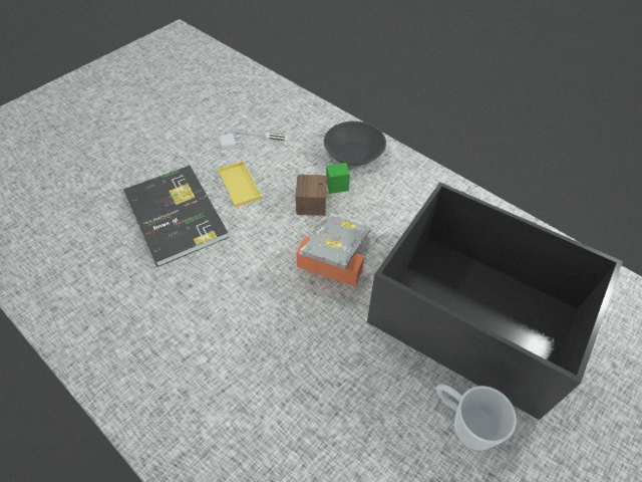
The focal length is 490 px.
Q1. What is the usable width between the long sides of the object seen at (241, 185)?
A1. 5.4cm

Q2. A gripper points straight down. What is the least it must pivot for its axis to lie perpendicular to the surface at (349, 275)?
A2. 89 degrees

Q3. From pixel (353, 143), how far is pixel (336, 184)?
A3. 15.9cm

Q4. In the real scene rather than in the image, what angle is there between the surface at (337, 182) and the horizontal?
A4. 90 degrees

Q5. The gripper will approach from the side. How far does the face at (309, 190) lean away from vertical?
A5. 90 degrees

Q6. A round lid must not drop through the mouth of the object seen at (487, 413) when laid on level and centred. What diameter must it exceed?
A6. 7.3cm

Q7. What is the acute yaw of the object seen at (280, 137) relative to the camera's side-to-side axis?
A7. 10 degrees

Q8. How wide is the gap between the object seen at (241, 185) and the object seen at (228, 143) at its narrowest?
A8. 5.8cm

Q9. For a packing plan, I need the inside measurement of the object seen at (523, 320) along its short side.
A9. 21.3cm

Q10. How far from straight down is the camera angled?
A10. 37 degrees

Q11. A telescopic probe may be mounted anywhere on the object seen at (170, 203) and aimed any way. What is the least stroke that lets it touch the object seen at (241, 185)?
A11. 4.0cm

